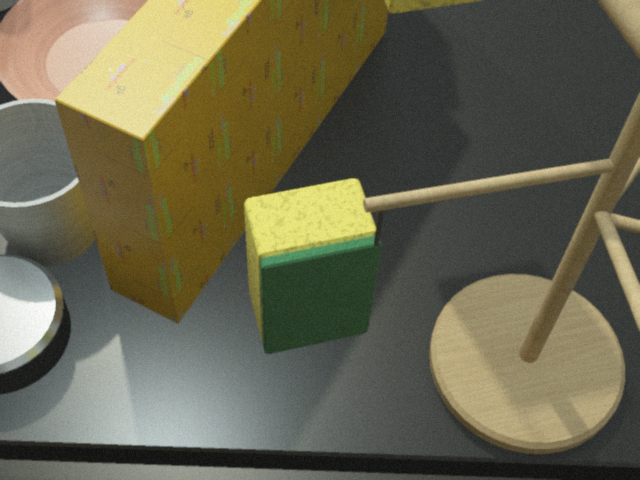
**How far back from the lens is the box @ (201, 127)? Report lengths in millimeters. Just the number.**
508

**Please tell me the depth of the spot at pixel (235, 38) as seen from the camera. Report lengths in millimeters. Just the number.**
500

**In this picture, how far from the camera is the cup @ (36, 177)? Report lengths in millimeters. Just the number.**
640

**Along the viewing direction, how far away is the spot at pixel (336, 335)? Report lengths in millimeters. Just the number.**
496

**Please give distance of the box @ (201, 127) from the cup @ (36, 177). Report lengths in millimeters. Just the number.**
186

